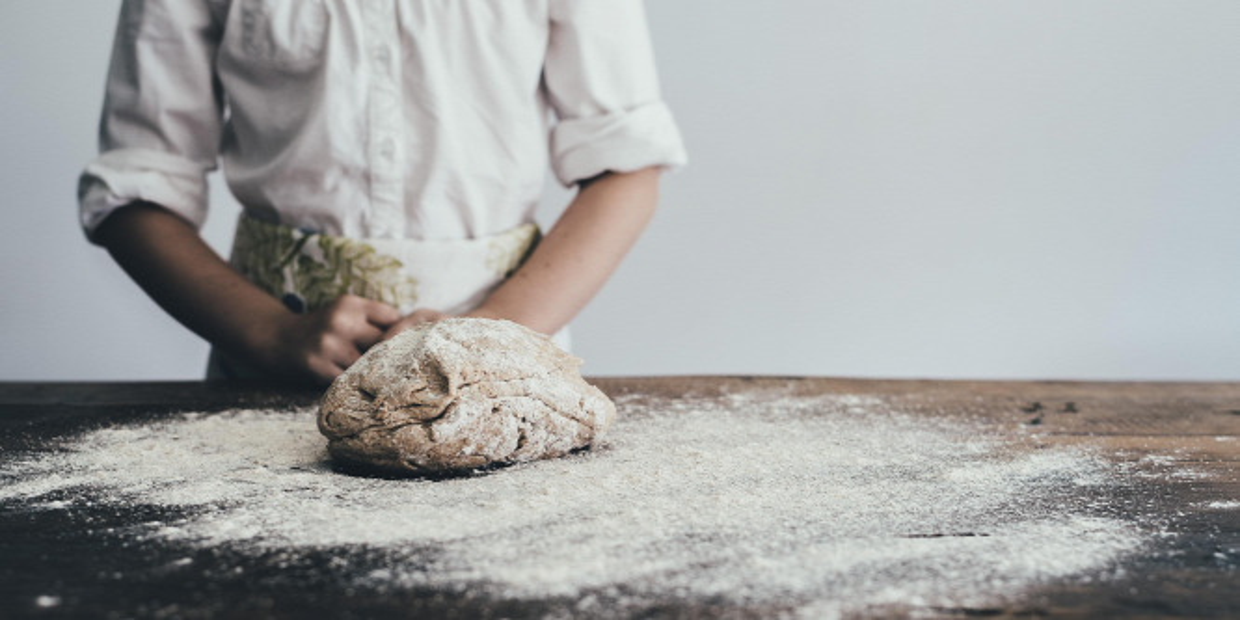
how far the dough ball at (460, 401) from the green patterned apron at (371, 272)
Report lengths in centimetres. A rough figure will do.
roughly 39cm

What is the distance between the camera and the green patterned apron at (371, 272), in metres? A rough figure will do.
roughly 1.61m

